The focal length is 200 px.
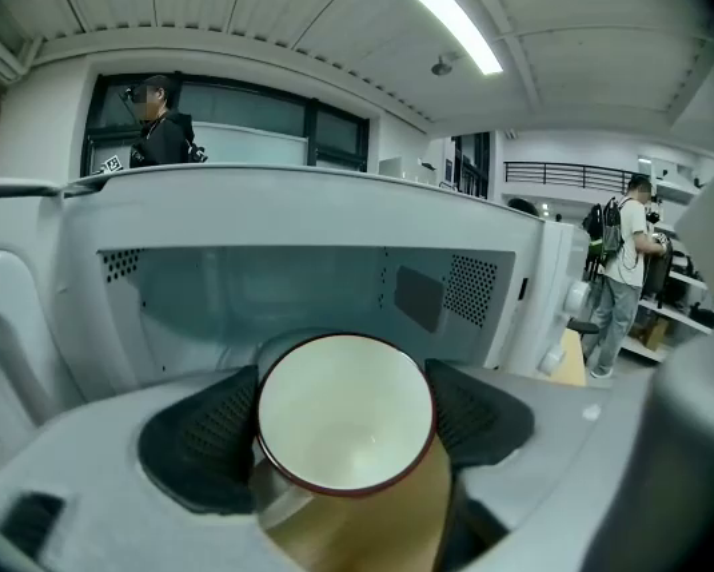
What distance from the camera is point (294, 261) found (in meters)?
0.346

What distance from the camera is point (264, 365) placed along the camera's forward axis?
236mm

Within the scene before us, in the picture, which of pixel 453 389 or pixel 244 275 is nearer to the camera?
pixel 453 389

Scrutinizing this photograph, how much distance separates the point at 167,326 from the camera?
0.141 meters

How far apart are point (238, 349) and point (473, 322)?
11.77 inches

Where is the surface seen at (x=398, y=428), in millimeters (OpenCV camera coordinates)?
(19, 62, 79)

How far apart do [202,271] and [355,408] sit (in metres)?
0.278

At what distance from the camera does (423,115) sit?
2.597m

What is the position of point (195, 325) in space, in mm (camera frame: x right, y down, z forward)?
(-202, 54, 208)

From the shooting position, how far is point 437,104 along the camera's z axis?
7.325ft

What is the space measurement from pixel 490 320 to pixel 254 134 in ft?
8.649

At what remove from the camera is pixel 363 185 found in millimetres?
86

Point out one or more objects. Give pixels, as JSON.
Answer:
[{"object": "person", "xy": [162, 124]}]

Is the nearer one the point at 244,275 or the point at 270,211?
the point at 270,211

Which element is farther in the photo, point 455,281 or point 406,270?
point 406,270

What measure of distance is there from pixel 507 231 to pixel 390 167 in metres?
2.689

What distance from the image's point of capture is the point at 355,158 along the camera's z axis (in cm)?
252.1

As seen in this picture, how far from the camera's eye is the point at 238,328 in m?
0.299
